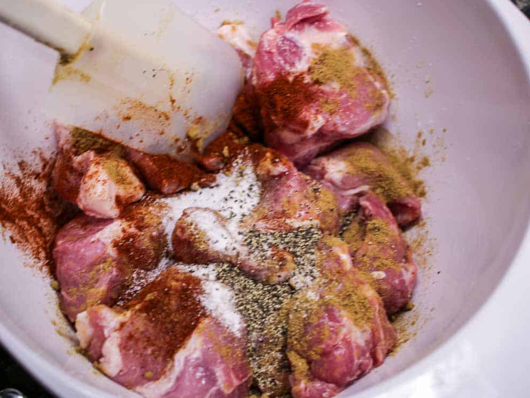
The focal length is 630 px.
Q1. How far back from the lens is the pork butt piece at pixel (171, 346)? Give it in cm. Roughly is fine. Format: JSON
A1. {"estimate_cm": 31}

